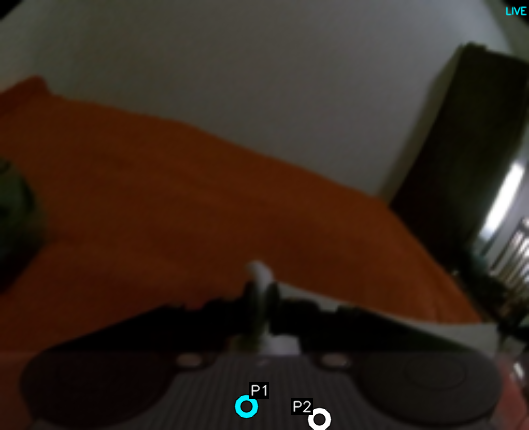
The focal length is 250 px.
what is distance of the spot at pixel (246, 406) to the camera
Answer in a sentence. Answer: It's roughly 4cm from the lens.
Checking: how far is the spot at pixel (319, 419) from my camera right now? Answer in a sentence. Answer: The spot at pixel (319, 419) sits about 4cm away.
